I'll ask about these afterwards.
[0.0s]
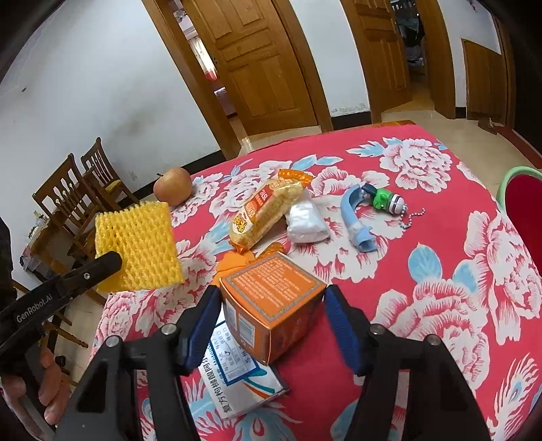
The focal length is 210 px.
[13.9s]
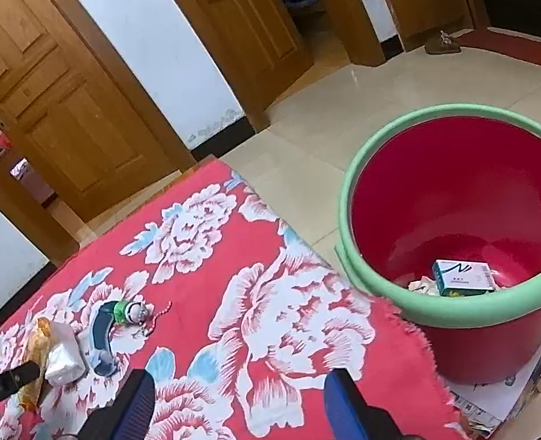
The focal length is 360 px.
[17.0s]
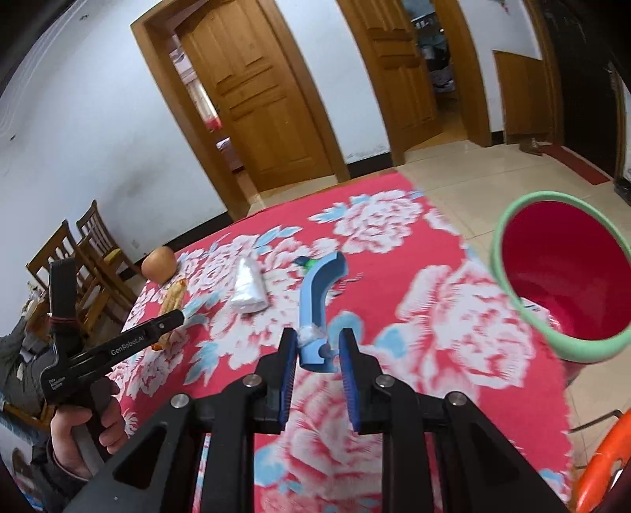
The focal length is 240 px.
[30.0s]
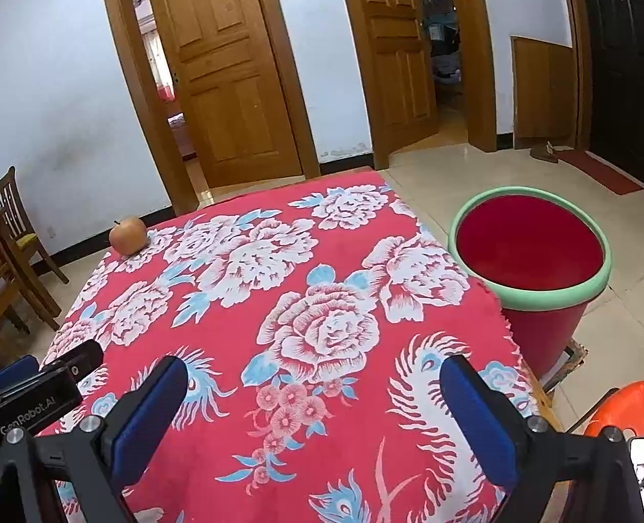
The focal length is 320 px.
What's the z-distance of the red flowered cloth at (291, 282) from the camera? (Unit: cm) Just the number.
34.2
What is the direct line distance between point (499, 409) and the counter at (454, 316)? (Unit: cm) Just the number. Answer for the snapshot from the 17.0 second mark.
8.3
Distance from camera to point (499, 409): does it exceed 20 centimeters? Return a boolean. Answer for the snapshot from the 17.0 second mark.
false
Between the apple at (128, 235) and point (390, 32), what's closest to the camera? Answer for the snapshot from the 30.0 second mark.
apple at (128, 235)
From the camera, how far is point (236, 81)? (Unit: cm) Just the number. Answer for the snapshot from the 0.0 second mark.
157.2
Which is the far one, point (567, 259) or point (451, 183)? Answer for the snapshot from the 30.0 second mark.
point (451, 183)
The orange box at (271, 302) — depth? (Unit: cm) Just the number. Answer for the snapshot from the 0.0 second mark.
10.2
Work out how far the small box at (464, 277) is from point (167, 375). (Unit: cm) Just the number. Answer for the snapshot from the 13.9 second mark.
39.2
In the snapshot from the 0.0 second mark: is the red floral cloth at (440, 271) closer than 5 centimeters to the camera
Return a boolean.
false
